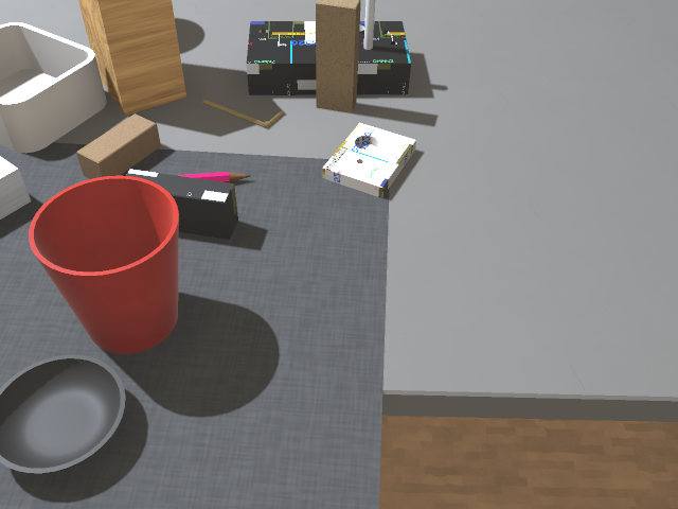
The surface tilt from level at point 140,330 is 82 deg.
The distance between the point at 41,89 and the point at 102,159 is 9.2 cm.
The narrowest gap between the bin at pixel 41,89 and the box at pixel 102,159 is 5.8 cm.
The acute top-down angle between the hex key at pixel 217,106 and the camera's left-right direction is 31 deg.
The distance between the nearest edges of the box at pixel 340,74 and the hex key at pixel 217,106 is 3.3 cm.
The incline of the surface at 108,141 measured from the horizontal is 0 deg.
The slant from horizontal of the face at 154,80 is 90 deg.
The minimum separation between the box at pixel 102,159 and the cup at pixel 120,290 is 11.5 cm.
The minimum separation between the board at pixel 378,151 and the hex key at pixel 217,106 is 7.6 cm.
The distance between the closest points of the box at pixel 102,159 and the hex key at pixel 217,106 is 7.3 cm.
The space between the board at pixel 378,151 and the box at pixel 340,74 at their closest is 3.2 cm.
